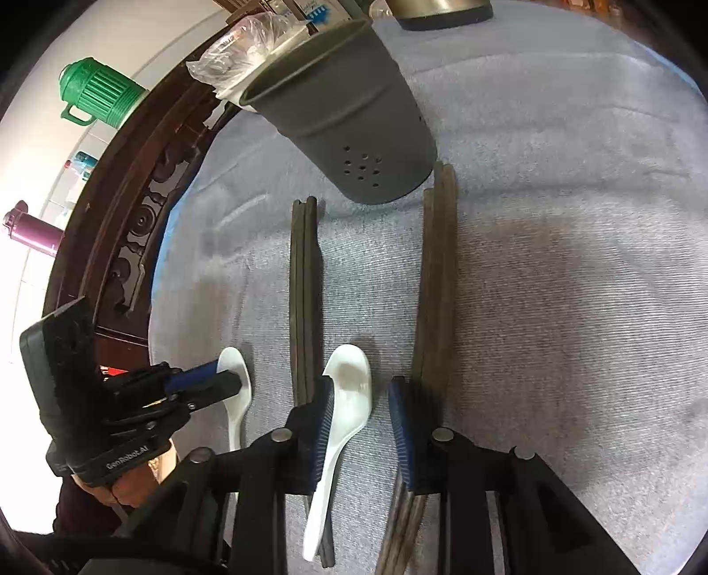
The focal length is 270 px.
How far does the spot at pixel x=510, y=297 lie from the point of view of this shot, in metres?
I'd say 0.113 m.

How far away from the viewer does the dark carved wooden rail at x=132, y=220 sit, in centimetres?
34.7 cm.

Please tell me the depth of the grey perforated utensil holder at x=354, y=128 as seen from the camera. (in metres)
It's roughly 0.108 m from the lens.

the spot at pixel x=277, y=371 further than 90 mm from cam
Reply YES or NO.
YES

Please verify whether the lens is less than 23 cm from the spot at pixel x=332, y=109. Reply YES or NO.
YES

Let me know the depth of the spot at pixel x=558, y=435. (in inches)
It's roughly 3.4 in from the lens.

